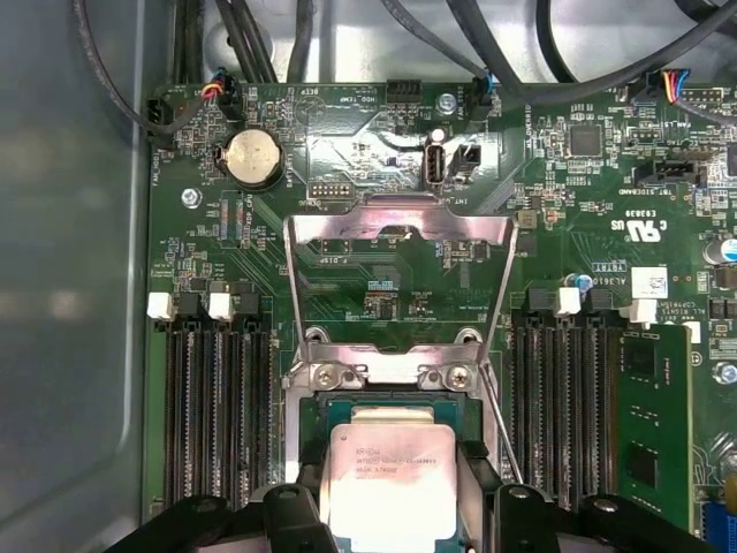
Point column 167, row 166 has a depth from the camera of 17.0 centimetres.
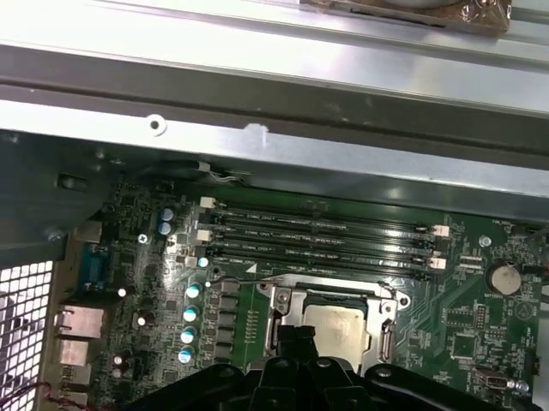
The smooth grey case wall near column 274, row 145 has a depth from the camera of 7.8 centimetres.
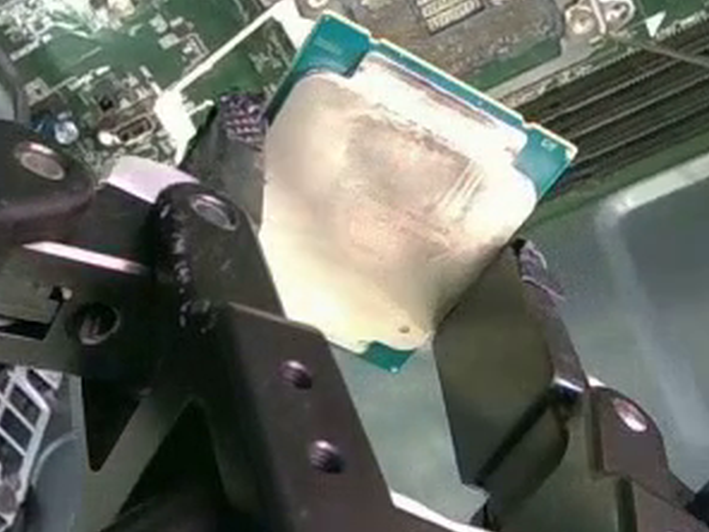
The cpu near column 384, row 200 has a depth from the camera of 14.5 centimetres.
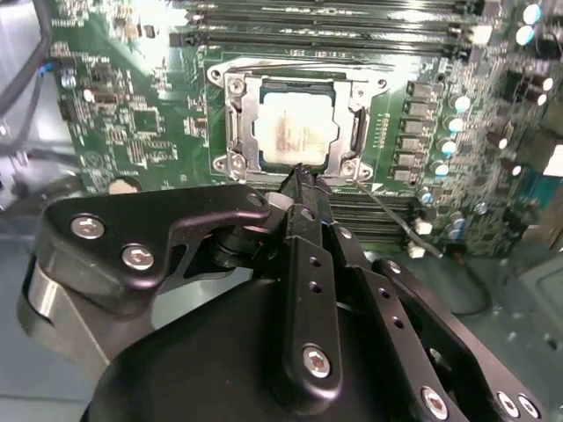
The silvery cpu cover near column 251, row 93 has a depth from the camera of 19.6 centimetres.
